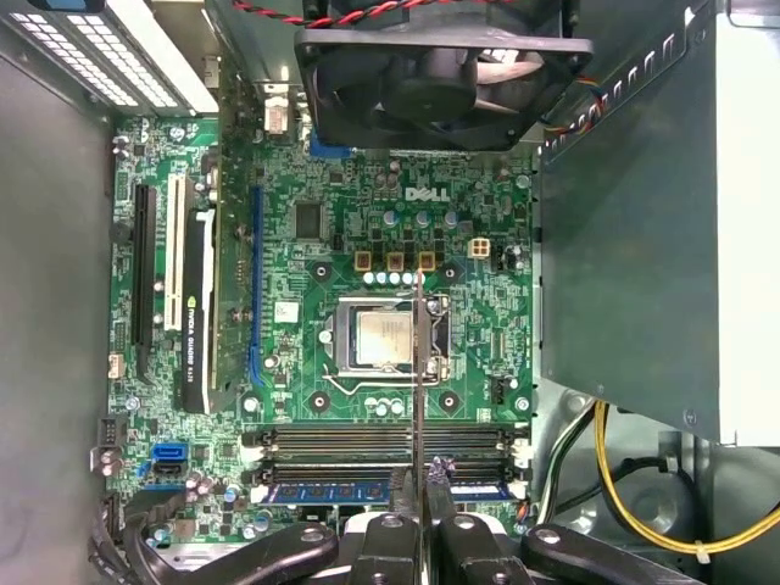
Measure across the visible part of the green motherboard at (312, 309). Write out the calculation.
Physical span ≈ 24.2 cm
Endpoints: (112, 309), (531, 311)
Span in the image = √((531 - 112)² + (311 - 309)²) = 419 px
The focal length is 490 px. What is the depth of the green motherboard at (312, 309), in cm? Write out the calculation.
Distance from the camera = focal length · physical span / span in the image = 490 · 24.2 / 419 = 28.3 cm
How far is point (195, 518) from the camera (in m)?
0.271
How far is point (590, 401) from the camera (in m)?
0.277
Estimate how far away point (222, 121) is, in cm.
21.2
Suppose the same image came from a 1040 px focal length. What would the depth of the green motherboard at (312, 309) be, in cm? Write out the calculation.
Distance from the camera = focal length · physical span / span in the image = 1040 · 24.2 / 419 = 60.1 cm
